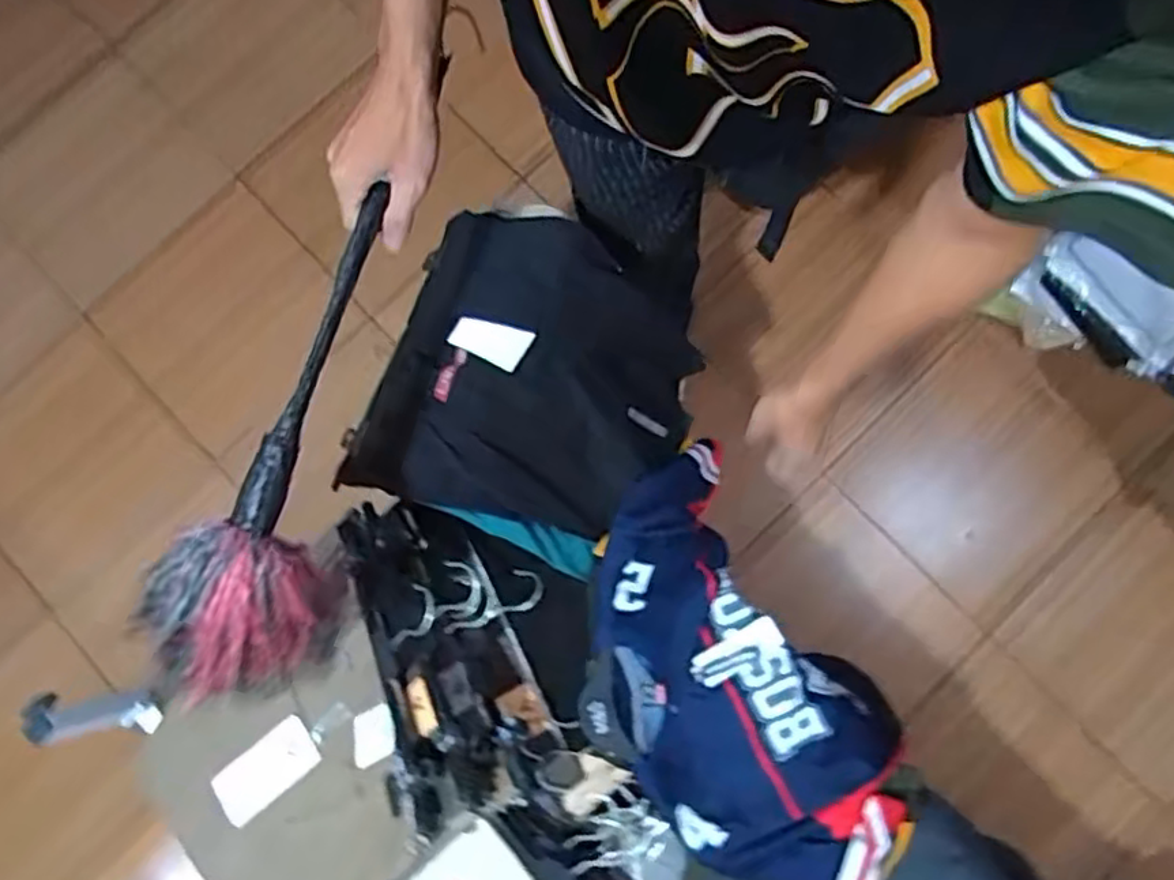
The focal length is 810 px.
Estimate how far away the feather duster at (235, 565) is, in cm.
61.6
